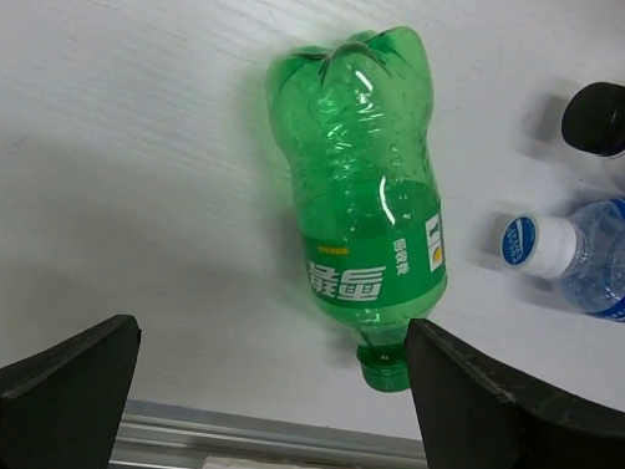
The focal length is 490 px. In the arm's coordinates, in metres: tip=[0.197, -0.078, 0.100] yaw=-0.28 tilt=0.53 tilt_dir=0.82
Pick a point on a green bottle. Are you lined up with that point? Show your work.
Green bottle: at (350, 107)
Where the gripper would land: (227, 233)
Offset right in the picture ≈ 0.038 m
Offset up in the picture ≈ 0.061 m
Picture right, in the arm's axes = (cos(yaw), sin(yaw)) = (cos(-0.28), sin(-0.28)) = (0.961, -0.276)
Picture up, in the arm's axes = (-sin(yaw), cos(yaw)) = (0.276, 0.961)
Move = offset right × picture right + offset up × picture up = 0.038 × (0.961, -0.276) + 0.061 × (0.276, 0.961) = (0.053, 0.048) m
Target = tip + move = (0.197, -0.078) + (0.053, 0.048) = (0.250, -0.030) m
Distance to move = √(0.053² + 0.048²) = 0.072 m
Lined up (within 0.02 m)? 0.072 ≥ 0.02, so no
